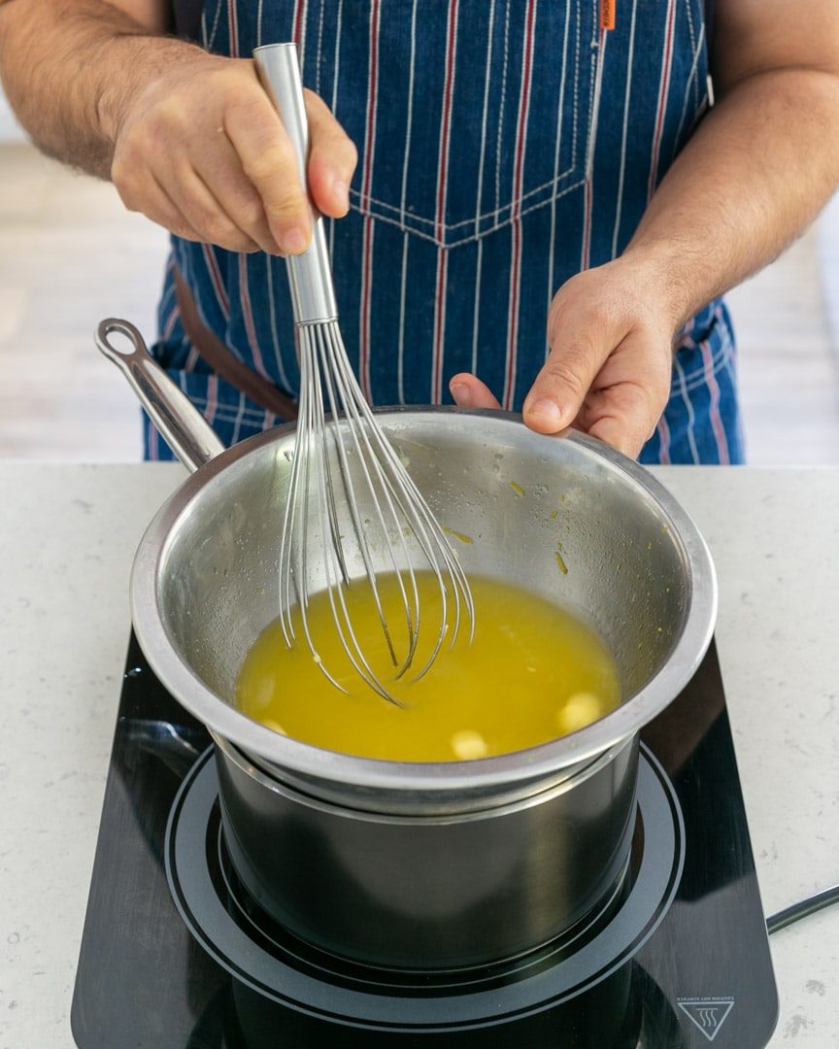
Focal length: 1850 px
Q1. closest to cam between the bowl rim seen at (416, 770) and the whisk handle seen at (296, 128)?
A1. bowl rim

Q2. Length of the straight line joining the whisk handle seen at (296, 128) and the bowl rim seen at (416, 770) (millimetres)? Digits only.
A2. 287

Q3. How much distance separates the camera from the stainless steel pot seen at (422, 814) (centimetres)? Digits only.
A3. 71.6

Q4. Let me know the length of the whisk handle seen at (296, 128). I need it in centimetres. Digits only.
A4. 12.0

